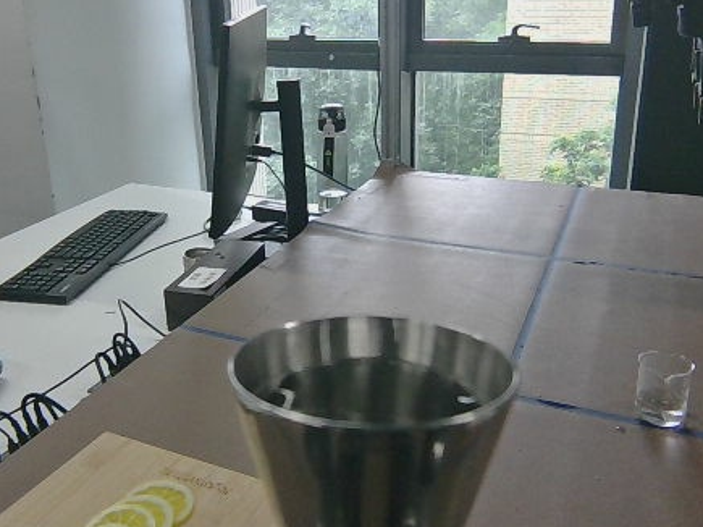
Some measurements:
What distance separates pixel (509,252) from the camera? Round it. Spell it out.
one hundred twenty-six centimetres
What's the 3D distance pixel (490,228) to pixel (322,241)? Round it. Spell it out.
thirty-two centimetres
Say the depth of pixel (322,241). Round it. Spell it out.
one hundred twenty-eight centimetres
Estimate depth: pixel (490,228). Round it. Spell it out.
one hundred thirty-seven centimetres
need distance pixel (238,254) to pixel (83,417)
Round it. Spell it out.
fifty-three centimetres
